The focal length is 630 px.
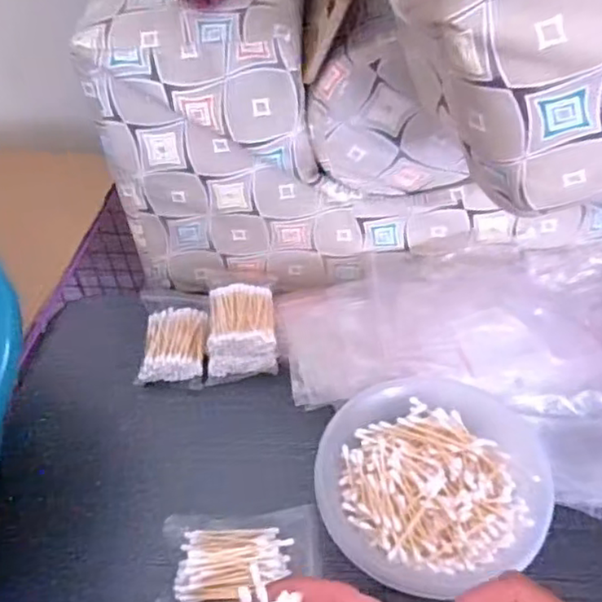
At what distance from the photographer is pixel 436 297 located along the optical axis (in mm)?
598

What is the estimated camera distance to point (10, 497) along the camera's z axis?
1.722ft

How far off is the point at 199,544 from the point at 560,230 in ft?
1.43

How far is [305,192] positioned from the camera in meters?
0.59

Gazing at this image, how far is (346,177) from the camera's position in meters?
0.58

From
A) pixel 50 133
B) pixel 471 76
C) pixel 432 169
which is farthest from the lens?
pixel 50 133

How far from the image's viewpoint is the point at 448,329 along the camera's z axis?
1.878 feet

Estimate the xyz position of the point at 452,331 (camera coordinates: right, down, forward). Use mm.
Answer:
(136, 28, 570)

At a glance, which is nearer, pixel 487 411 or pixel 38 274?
pixel 487 411

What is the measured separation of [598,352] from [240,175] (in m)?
0.36

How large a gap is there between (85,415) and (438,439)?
328 millimetres

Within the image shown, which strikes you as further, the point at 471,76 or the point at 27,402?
the point at 27,402

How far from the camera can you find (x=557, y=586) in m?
0.51

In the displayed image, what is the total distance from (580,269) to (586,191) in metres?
0.21

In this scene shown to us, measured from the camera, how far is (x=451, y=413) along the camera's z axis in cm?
51.5

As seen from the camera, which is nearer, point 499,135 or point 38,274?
point 499,135

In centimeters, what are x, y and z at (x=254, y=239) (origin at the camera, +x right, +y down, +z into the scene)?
(-4.7, -6.3, 64.0)

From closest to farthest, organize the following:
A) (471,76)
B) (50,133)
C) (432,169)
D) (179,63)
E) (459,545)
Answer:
(471,76) → (459,545) → (179,63) → (432,169) → (50,133)

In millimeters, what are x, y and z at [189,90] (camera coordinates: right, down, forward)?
(-89, -168, 507)

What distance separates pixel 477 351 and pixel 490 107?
0.24 meters

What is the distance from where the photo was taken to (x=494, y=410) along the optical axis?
51.8 cm

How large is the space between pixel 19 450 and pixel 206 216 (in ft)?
0.90

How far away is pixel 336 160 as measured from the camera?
0.57 metres
